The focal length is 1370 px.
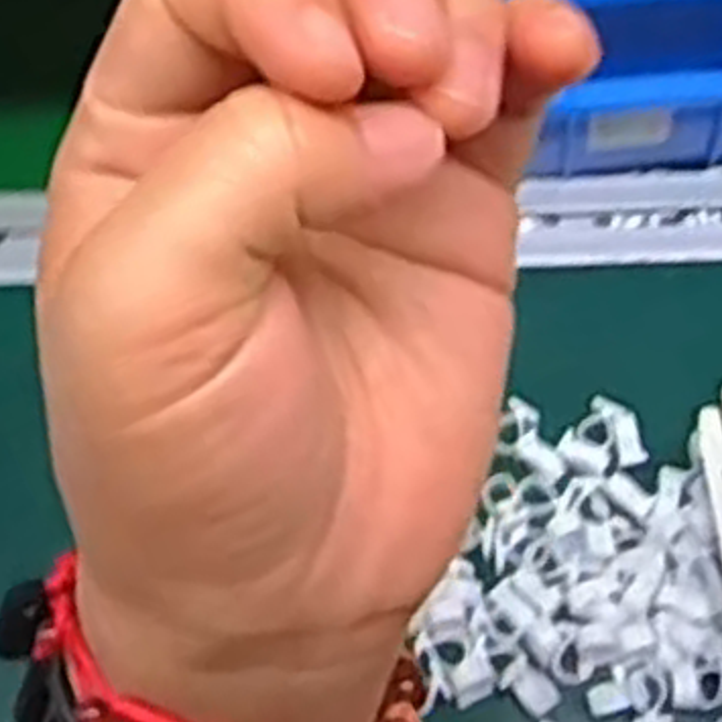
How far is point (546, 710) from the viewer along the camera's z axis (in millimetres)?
428

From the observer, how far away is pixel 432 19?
0.19 metres

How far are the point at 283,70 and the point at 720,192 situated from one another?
0.38 meters

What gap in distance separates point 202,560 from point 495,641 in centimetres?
25.8

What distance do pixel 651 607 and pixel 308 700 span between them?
232 mm

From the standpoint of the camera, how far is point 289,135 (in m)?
0.18

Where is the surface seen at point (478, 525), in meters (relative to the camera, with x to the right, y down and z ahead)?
(0.039, 0.054, 0.458)

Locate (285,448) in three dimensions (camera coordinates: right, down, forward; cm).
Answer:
(-1.0, 1.2, 19.3)

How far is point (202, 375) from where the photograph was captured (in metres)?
0.18

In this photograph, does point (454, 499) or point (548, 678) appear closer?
point (454, 499)

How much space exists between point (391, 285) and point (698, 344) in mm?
290

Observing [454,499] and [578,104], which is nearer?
[454,499]

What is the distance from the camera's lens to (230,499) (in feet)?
0.63

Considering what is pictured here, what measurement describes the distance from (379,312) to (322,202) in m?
0.04

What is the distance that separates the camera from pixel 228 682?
0.22 metres

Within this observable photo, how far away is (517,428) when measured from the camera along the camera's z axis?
47.3 centimetres

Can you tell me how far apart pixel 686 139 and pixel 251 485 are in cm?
36.6

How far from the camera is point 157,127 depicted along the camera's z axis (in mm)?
206

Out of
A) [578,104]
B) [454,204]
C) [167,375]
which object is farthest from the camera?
[578,104]

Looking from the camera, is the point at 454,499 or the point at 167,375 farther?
the point at 454,499

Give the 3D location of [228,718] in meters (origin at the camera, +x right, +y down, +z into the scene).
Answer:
(-0.021, 0.057, 0.224)

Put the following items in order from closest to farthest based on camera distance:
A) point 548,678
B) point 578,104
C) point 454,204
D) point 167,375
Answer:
point 167,375 → point 454,204 → point 548,678 → point 578,104

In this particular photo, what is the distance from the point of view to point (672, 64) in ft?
1.55
